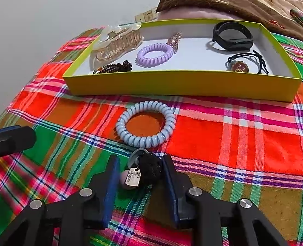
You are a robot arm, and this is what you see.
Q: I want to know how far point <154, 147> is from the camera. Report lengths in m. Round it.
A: 0.14 meters
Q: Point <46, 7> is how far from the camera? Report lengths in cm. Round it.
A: 60 centimeters
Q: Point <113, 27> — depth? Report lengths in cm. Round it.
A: 24 centimeters
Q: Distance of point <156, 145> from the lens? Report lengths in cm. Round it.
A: 14 centimeters
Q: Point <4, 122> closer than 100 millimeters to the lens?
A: no
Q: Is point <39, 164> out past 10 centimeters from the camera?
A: yes
